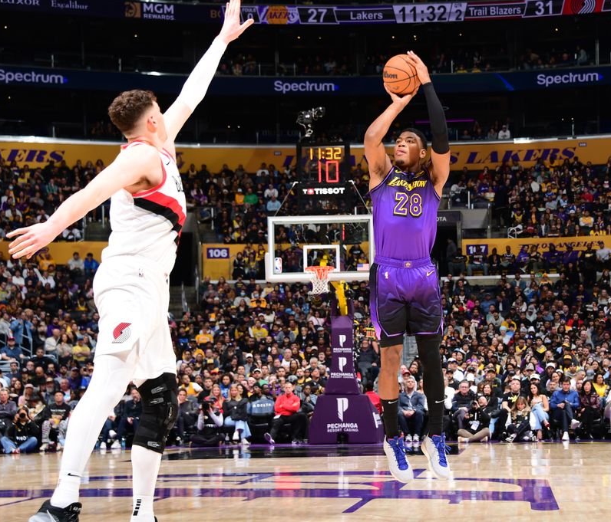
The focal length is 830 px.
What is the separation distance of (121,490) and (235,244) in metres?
20.7

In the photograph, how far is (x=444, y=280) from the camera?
25.8 metres

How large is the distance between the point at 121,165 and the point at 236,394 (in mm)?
12919

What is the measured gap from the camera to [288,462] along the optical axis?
10.8m

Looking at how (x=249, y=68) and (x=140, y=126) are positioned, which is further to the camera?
(x=249, y=68)

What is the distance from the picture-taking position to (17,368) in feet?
60.1

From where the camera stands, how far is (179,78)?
3195 cm

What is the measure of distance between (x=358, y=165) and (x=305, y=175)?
13.6 meters

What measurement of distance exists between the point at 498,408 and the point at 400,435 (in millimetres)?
9679

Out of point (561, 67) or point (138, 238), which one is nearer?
point (138, 238)

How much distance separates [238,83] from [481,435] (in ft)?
68.9

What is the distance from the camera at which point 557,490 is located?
6.50m

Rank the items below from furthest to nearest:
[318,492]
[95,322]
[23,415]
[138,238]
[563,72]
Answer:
[563,72]
[95,322]
[23,415]
[318,492]
[138,238]

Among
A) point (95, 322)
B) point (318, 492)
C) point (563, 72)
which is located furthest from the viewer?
point (563, 72)

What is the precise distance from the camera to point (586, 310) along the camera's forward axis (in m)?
23.7

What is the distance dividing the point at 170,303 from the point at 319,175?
1150 centimetres

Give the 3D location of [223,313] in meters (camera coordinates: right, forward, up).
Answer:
(-2.33, 23.79, -1.49)

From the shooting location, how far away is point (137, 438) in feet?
15.3

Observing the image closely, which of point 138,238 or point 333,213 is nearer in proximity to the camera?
point 138,238

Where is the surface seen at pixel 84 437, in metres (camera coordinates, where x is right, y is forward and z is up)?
(-1.11, 4.19, -0.89)

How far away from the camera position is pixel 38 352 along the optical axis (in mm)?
19087

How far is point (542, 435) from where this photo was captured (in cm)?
1555

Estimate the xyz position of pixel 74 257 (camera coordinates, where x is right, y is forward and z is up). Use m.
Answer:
(-7.05, 25.52, 0.12)
